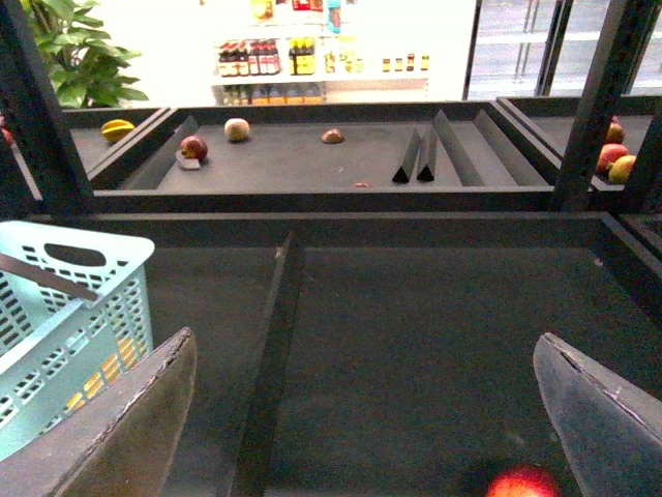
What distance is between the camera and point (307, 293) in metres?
0.738

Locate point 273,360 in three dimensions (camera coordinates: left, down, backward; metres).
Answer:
(0.081, 0.150, -0.576)

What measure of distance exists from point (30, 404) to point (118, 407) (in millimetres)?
391

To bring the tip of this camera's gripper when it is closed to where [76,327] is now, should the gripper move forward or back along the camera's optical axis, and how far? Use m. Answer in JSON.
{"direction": "forward", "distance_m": 0.302}

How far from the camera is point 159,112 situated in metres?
1.496

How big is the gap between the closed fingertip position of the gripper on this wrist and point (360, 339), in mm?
558

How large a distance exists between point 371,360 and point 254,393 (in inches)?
7.37

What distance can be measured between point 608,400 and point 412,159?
1195mm

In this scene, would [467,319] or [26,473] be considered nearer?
[26,473]

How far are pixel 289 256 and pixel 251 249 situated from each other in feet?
0.418

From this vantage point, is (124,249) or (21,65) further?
(21,65)

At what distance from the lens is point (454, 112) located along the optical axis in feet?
5.011

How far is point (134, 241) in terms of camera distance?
491mm

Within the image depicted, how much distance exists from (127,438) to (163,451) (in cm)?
1.7

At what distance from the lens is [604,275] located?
0.760 m

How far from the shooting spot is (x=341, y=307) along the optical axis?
70.8cm

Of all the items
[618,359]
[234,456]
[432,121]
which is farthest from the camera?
[432,121]

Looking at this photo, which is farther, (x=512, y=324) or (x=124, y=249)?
(x=512, y=324)

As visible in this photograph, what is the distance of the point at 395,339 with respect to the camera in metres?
0.644

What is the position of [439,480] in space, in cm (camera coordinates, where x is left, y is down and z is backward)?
(-12.2, 25.7, -46.2)

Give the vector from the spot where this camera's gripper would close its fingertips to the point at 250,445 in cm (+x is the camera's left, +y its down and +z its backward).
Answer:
(9.9, 19.4, -36.2)

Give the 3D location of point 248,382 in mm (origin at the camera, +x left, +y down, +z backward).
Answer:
(103, 161, -514)

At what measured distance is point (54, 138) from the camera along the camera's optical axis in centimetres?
81.4

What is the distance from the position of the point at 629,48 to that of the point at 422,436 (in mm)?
684

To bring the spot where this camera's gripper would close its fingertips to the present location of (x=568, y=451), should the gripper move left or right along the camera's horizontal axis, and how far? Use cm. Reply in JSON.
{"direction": "right", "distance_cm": 4.3}

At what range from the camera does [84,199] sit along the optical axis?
0.899 m

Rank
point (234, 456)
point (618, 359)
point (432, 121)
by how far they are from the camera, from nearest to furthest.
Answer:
point (234, 456), point (618, 359), point (432, 121)
